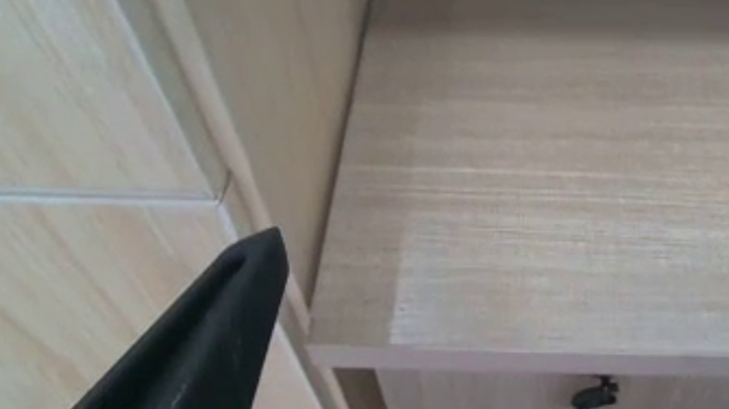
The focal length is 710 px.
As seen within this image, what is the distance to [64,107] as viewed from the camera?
0.959 feet

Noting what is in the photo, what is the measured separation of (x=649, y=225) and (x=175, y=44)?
0.941 ft

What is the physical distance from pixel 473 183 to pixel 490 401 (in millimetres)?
144

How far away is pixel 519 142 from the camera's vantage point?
47.8 centimetres

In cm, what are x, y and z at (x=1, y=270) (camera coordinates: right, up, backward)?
(-17.8, -3.5, -39.5)

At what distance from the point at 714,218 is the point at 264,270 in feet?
1.23

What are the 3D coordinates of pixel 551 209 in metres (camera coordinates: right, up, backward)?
(0.115, -0.004, -0.438)

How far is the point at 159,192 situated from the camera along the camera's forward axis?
12.79 inches

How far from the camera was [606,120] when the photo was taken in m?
0.48

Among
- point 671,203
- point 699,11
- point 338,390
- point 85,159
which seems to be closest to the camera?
point 85,159

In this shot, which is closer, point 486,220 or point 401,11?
point 486,220

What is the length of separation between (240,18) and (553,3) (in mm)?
321

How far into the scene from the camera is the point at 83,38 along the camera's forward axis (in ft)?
0.86

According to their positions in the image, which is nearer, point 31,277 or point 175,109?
point 175,109

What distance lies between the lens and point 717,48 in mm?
516

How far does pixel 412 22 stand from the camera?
565mm

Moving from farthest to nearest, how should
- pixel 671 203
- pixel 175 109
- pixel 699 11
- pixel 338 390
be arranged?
pixel 699 11
pixel 338 390
pixel 671 203
pixel 175 109

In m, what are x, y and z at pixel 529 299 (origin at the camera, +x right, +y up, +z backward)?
(0.094, -0.054, -0.402)

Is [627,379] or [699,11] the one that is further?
[699,11]

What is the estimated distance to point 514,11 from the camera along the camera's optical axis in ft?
1.84

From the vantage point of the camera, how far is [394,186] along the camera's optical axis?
46.5 centimetres

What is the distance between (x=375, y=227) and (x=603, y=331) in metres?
0.15

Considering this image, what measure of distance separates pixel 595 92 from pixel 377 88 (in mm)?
153
